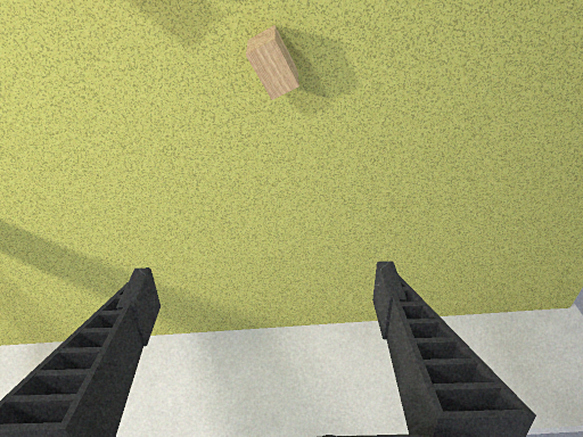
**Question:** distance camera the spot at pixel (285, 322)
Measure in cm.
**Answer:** about 70.3 cm

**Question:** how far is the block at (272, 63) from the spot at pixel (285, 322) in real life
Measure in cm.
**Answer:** about 45.9 cm

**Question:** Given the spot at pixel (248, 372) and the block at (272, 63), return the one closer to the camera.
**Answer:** the block at (272, 63)

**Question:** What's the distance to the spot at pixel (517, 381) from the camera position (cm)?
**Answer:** about 61.2 cm

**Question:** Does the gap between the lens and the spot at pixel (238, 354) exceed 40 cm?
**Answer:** yes

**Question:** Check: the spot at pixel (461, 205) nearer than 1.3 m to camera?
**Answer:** yes

